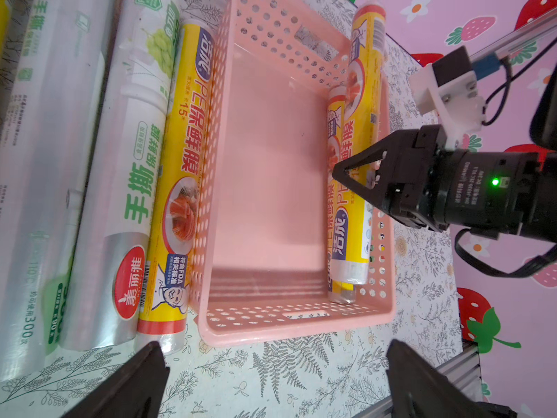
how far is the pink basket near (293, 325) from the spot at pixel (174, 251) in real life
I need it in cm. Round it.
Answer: ~12 centimetres
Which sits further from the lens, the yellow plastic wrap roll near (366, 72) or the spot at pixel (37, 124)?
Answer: The yellow plastic wrap roll near (366, 72)
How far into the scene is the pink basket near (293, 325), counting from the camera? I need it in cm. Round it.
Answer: ~21 centimetres
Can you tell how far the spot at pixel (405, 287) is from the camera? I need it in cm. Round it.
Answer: ~45 centimetres
